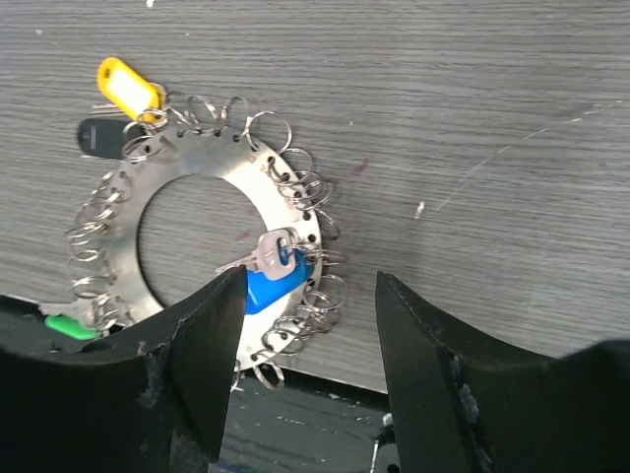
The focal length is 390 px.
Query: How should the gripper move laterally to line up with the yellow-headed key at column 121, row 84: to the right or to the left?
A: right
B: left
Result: B
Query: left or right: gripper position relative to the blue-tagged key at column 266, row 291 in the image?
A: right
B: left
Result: A
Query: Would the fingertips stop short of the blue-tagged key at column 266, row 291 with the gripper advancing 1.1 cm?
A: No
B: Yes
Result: B
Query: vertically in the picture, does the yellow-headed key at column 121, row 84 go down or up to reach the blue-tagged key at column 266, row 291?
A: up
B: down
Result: B
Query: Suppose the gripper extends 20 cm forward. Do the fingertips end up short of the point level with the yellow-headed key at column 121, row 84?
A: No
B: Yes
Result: A
